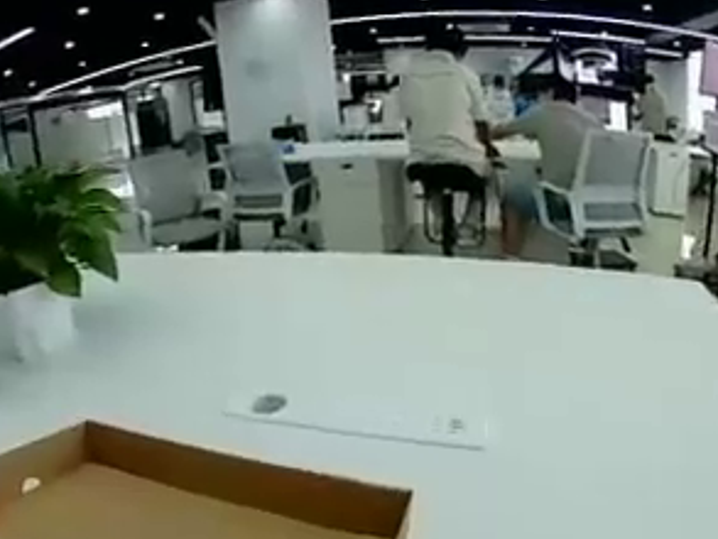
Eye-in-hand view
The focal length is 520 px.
Q1. Depth-wise, the white worktop at (x=613, y=452) or the surface at (x=145, y=469): which comes first?
A1. the surface at (x=145, y=469)

Q2. Find the depth of the surface at (x=503, y=515). I need it in m.
A2. 0.394 m

Q3. How far does the camera sit from the surface at (x=202, y=57), in m?
A3. 5.564 m

Q4. The surface at (x=37, y=209) is it farther from camera than the surface at (x=550, y=233)? (Y/N)
A4. N

Q5. farther from camera: the surface at (x=506, y=503) or the surface at (x=633, y=422)?
A5. the surface at (x=633, y=422)

Q6. Give the 3D distance separating the white worktop at (x=613, y=452) and the surface at (x=550, y=233). I need it in m.
A6. 2.432 m

